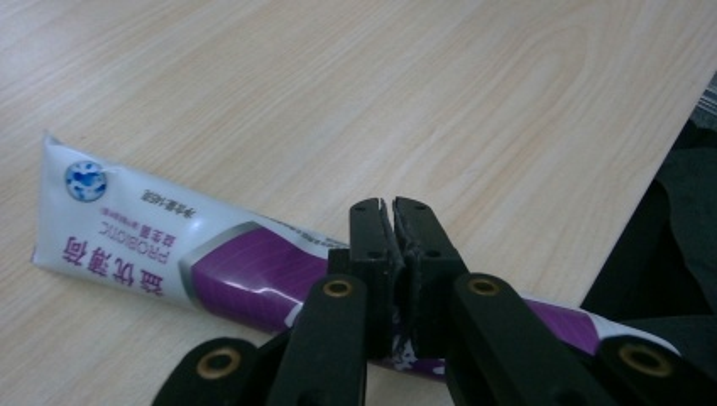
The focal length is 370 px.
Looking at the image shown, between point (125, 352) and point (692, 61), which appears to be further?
point (692, 61)

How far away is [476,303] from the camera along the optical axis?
0.065m

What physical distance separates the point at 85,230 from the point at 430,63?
0.150 meters

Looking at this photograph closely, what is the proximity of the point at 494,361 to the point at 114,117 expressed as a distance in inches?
6.51

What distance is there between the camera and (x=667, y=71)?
0.171 m

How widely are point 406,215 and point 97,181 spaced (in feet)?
0.315

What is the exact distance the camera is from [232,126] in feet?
0.494

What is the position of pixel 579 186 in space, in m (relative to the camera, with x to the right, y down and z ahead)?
(0.087, -0.006, 0.144)

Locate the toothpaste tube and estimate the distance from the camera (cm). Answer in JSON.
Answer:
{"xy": [154, 246], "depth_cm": 11.2}

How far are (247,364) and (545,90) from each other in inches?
6.54

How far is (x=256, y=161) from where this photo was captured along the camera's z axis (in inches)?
5.66

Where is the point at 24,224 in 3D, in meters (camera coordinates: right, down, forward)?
(-0.119, 0.007, 0.130)

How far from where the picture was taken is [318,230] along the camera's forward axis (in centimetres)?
13.3

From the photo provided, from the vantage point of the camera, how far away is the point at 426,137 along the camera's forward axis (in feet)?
0.496

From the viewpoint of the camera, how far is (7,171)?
0.453 ft

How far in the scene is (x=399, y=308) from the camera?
3.21 inches

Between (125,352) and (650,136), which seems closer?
(125,352)

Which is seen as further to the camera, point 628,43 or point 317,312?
point 628,43
